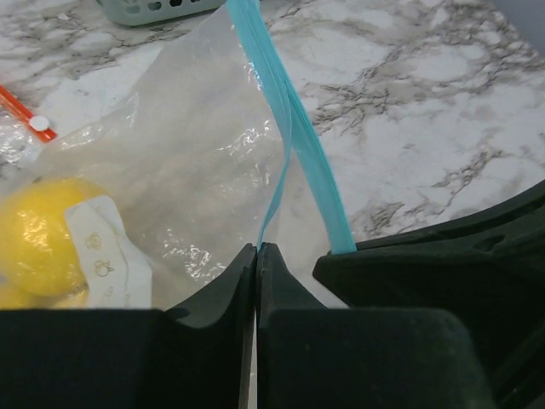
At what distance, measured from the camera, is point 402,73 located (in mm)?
387

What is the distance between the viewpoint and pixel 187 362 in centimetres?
4.2

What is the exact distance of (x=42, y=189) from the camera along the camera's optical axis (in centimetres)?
21.7

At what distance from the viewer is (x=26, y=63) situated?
0.33 m

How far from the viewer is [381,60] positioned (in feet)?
1.28

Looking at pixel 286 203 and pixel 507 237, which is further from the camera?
pixel 286 203

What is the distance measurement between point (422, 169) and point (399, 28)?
196 mm

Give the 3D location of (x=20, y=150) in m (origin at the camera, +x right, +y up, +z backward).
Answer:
(-0.233, 0.053, -0.301)

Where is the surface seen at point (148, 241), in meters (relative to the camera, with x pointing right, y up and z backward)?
(-0.110, -0.028, -0.288)

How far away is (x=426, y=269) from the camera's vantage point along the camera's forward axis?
0.396 ft

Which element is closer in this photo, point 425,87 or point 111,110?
point 111,110

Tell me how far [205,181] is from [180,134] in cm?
5.6

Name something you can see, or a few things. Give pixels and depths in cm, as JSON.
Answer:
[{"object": "lemon", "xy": [38, 234], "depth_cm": 20.0}, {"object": "zip-top bag", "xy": [188, 153], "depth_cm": 32.0}]

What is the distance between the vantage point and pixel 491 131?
37.5cm

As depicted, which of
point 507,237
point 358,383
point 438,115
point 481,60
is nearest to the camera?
point 358,383

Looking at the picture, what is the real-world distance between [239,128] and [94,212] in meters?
0.18

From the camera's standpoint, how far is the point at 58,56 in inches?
13.36

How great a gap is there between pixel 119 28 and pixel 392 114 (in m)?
0.31
